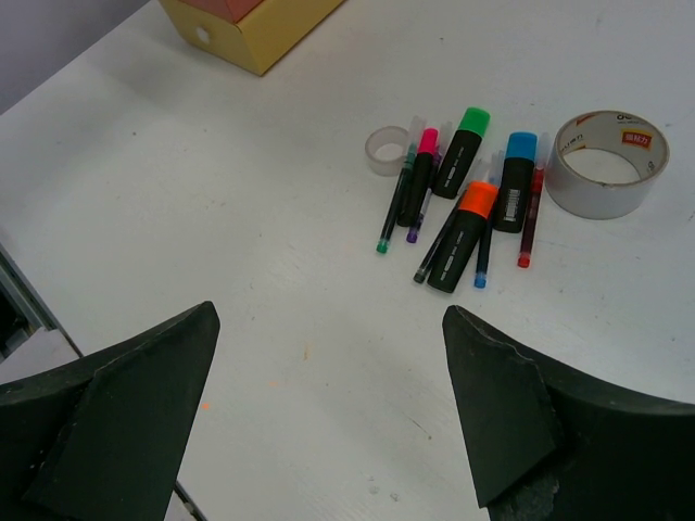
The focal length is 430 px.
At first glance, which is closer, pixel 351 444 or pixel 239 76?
pixel 351 444

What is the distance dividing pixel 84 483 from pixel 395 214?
1.139 ft

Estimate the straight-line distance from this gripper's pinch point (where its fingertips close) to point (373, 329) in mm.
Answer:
219

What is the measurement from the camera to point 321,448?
327 millimetres

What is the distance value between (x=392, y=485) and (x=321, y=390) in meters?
0.09

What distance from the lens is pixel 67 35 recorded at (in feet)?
2.24

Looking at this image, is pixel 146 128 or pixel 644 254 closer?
pixel 644 254

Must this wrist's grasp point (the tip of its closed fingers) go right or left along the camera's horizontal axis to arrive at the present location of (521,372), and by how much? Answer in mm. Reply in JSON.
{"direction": "right", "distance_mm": 42}

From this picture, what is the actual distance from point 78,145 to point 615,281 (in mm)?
646

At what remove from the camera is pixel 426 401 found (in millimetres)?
328

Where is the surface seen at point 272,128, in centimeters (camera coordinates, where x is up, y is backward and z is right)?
(16.4, -50.3, -9.0)

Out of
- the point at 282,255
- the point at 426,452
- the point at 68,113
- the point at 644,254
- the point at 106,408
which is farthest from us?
the point at 68,113

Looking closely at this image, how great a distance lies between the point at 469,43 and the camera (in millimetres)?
498

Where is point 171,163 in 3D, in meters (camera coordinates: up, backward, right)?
(0.126, -0.513, -0.214)

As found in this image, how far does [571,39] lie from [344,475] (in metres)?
0.50

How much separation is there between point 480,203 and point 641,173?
0.15 m

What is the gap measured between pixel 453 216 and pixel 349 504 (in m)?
0.25

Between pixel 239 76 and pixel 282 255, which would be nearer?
pixel 282 255

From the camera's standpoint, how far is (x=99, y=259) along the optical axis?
465 millimetres

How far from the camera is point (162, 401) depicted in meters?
0.11

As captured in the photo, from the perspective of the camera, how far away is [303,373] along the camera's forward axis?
35.8 cm

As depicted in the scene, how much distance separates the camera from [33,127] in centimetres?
61.1

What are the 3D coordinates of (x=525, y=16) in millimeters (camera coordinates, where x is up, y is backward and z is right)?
(298, -500, 211)

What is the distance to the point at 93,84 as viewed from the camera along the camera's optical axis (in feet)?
2.06

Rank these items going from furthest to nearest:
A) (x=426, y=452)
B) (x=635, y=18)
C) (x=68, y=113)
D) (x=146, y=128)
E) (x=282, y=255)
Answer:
1. (x=68, y=113)
2. (x=146, y=128)
3. (x=635, y=18)
4. (x=282, y=255)
5. (x=426, y=452)

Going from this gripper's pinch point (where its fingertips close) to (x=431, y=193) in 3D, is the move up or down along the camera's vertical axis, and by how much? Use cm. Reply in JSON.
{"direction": "up", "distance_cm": 8.8}

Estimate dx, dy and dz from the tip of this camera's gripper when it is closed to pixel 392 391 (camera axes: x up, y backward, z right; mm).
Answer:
(-82, -187, 42)
